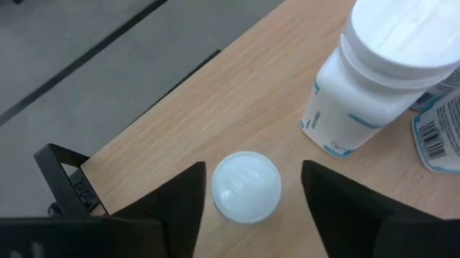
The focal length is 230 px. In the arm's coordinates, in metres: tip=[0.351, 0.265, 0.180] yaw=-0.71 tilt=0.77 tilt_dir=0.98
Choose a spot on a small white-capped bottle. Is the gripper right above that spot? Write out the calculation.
Small white-capped bottle: pixel (246, 186)
Spot straight below the gripper: (253, 172)
Error right in the image ≈ -0.002 m
Error up in the image ≈ -0.011 m
Image right, in the arm's axes = (cos(yaw), sin(yaw)) = (cos(-0.71), sin(-0.71)) = (0.758, -0.652)
Image up, in the arm's axes = (-sin(yaw), cos(yaw)) = (0.652, 0.758)
Move = error right × image right + error up × image up = -0.002 × (0.758, -0.652) + (-0.011) × (0.652, 0.758) = (-0.009, -0.007) m
Target = tip + move = (0.351, 0.265) + (-0.009, -0.007) = (0.342, 0.258) m
Distance to move = √((-0.009)² + (-0.007)²) = 0.011 m
Lined up (within 0.02 m)? 0.011 < 0.02, so yes
